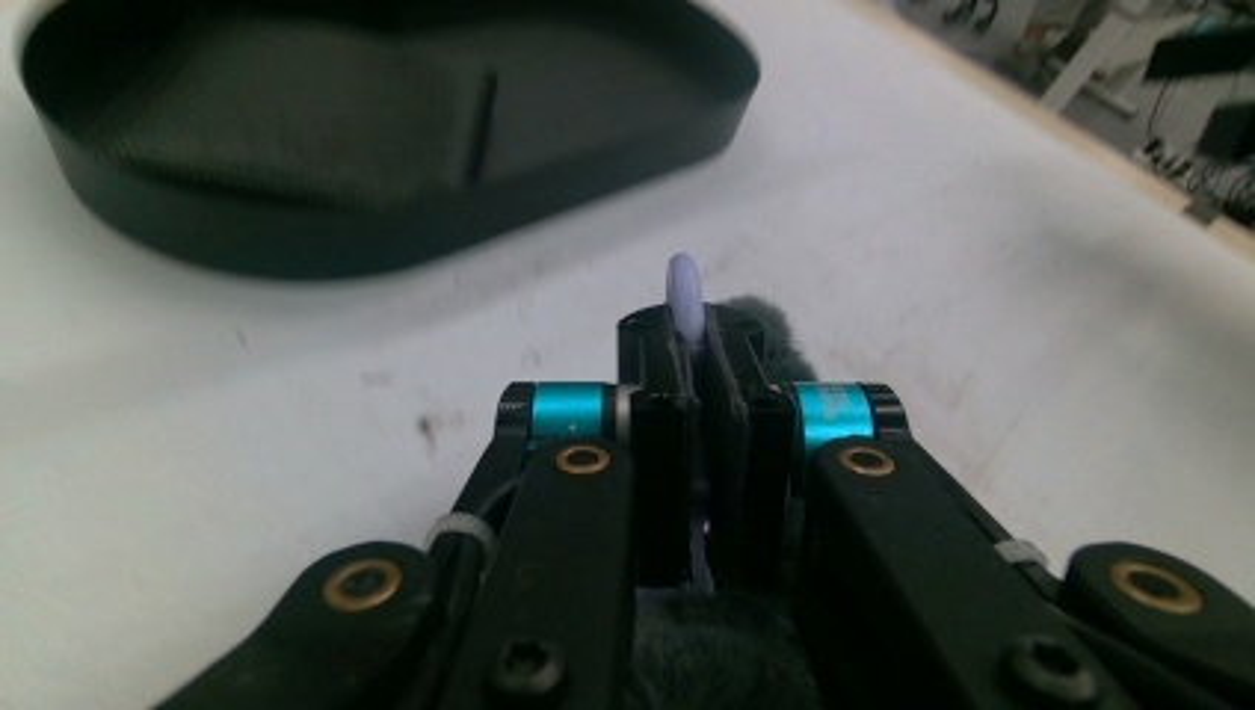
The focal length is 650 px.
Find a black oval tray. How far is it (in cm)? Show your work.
Location: (312, 140)
Endpoints: (51, 139), (729, 139)
Size in pixels = 729 - 51 = 678 px
Real size: about 24.0 cm
Depth = focal length * real size / size in pixels = 650 * 24.0 / 678 = 23.0 cm
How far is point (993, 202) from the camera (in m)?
0.364
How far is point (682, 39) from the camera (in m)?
0.354
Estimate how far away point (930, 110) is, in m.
0.427
